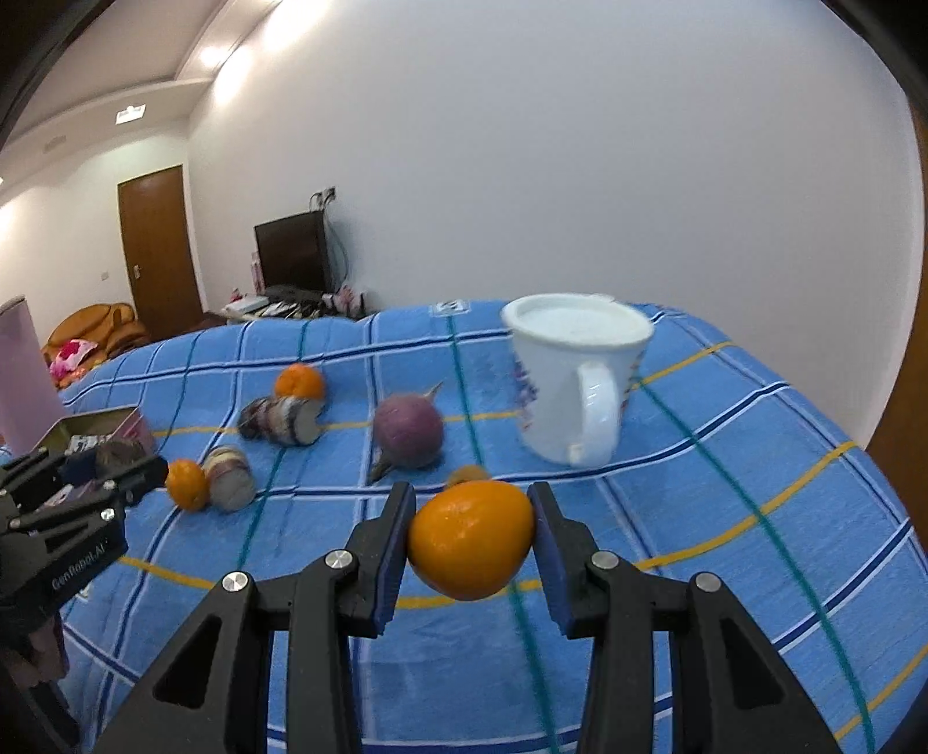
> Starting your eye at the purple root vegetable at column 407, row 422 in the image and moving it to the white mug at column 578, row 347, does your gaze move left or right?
right
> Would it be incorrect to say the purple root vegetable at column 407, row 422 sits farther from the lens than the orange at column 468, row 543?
no
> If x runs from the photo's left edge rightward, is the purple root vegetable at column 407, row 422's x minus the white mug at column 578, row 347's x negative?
yes
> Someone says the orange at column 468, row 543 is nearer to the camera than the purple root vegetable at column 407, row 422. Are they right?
yes
